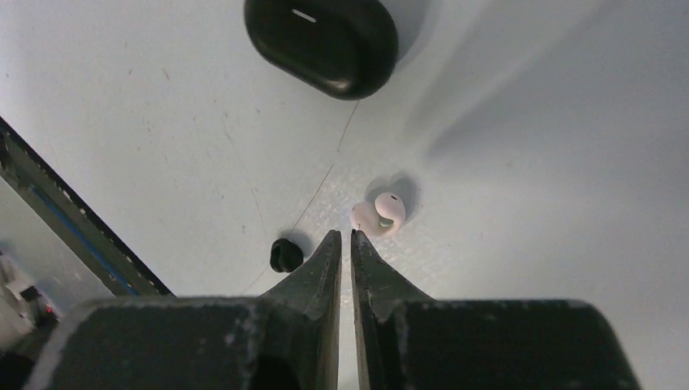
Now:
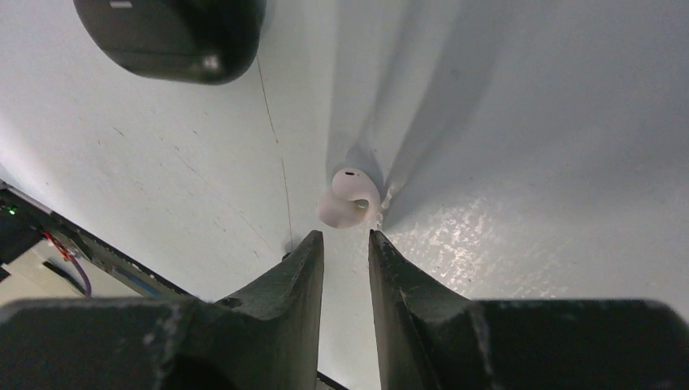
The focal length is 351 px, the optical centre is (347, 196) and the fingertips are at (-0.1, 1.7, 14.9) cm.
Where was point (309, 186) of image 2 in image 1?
[344, 193]
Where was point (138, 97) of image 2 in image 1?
[214, 57]
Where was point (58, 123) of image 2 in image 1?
[88, 34]
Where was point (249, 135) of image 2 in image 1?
[313, 135]
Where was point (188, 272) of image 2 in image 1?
[139, 221]
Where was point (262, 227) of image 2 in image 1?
[269, 208]
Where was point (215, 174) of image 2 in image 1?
[252, 150]
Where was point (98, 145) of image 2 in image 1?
[127, 74]
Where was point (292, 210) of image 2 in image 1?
[312, 205]
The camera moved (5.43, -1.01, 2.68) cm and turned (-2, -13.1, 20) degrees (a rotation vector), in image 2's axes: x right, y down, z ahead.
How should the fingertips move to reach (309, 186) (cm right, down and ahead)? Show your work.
Same point in image 1: (344, 193)
Lens distortion: small
Corrected for the turn = (344, 193) rotated by (2, 13.1, -20) degrees = (421, 168)
Disparity in x = 421 - 309 = 112 px
Pixels from centre = 421 - 347 = 74 px
Depth = (focal length · move right - pixels from centre · move ahead) / disparity = (351 · 5.43 - 74 · 2.68) / 112 = (1905.93 - 198.32) / 112 = 1707.61 / 112 = 15.2 cm
Right of the camera = (x - centre x) · depth / focal length = (309 - 347) · 15.2 / 351 = -1.6 cm
Down from the camera = (y - centre y) · depth / focal length = (186 - 196) · 15.2 / 351 = -0.4 cm
From the fingertips = (right, down, depth) - fingertips = (-1.6, -0.4, 15.2) - (-0.1, 1.7, 14.9) = (-1.5, -2.1, 0.3) cm
Between the fingers? no
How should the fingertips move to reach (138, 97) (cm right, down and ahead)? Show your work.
Same point in image 1: (214, 57)
Lens distortion: small
Corrected for the turn = (214, 57) rotated by (2, 13.1, -20) degrees = (259, 91)
Disparity in x = 259 - 138 = 121 px
Pixels from centre = 259 - 347 = -88 px
Depth = (focal length · move right - pixels from centre · move ahead) / disparity = (351 · 5.43 - (-88) · 2.68) / 121 = (1905.93 - (-235.84)) / 121 = 2141.77 / 121 = 17.7 cm
Right of the camera = (x - centre x) · depth / focal length = (138 - 347) · 17.7 / 351 = -10.5 cm
Down from the camera = (y - centre y) · depth / focal length = (97 - 196) · 17.7 / 351 = -5.0 cm
From the fingertips = (right, down, depth) - fingertips = (-10.5, -5.0, 17.7) - (-0.1, 1.7, 14.9) = (-10.4, -6.7, 2.8) cm
Between the fingers? no
